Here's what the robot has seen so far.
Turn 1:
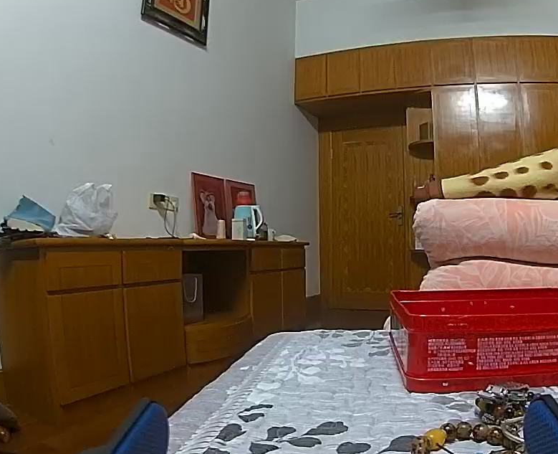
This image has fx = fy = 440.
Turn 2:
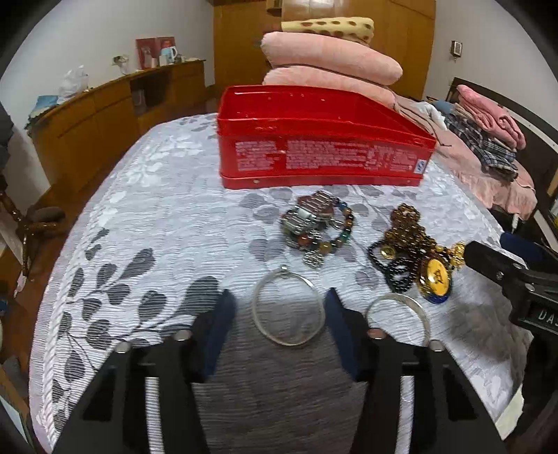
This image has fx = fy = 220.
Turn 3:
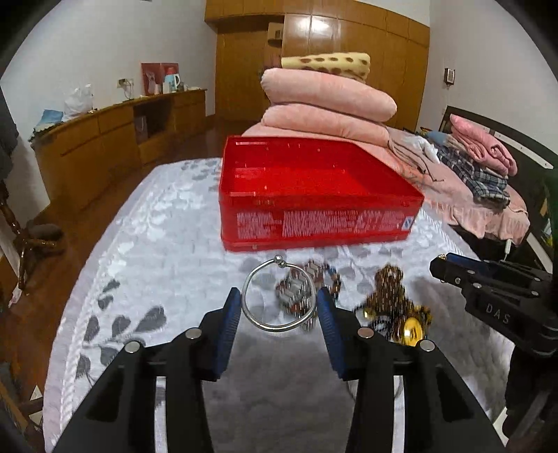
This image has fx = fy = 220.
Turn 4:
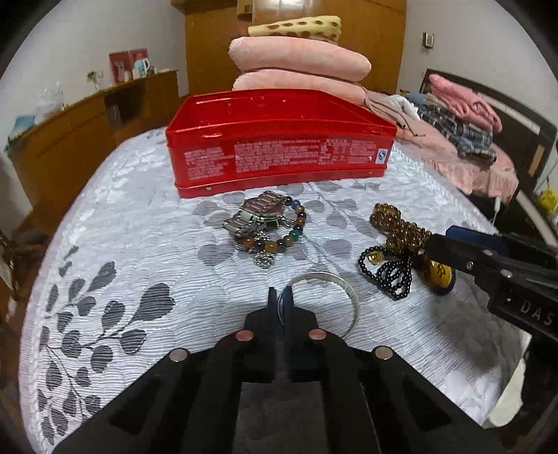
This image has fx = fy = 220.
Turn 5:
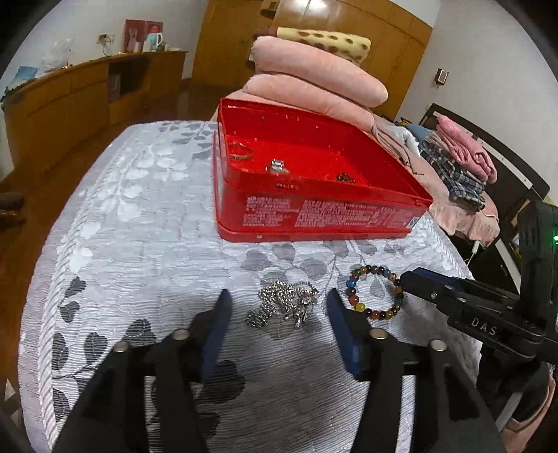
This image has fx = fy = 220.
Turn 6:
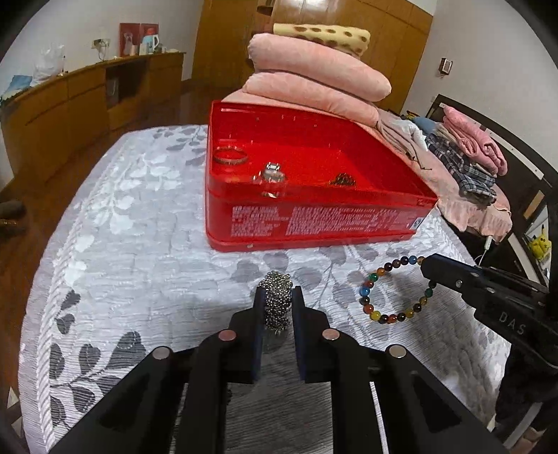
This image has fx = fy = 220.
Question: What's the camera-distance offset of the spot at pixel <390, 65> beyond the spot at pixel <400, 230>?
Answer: The spot at pixel <390, 65> sits 2.04 metres further back.

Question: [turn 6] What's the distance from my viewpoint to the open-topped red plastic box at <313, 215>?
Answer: Maybe 0.16 metres.

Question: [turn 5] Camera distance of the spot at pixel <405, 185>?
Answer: Maybe 0.26 metres.

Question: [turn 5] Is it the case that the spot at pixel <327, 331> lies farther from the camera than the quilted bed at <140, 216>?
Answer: no

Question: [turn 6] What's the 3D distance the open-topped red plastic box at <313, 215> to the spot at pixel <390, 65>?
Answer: roughly 3.59 metres

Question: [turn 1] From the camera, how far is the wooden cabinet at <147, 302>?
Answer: Close to 1.83 metres.

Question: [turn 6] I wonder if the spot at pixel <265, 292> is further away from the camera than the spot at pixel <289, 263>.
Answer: no

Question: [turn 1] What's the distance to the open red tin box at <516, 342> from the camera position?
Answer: I'd estimate 0.33 metres.

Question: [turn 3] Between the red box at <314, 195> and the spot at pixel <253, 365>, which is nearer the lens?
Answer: The spot at pixel <253, 365> is nearer the lens.

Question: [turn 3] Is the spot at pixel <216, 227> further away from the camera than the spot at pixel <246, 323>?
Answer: yes

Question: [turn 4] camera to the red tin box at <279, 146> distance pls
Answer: The depth is 0.18 metres.

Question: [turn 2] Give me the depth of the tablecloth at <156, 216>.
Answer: I'd say 0.17 metres.

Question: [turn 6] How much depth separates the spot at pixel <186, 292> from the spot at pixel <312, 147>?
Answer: by 0.23 metres

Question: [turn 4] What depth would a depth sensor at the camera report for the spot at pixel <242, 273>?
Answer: It's about 0.14 metres away.

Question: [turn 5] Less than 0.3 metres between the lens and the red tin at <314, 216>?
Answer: yes

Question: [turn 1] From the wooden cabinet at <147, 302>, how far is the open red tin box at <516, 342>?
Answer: It's about 1.71 metres.

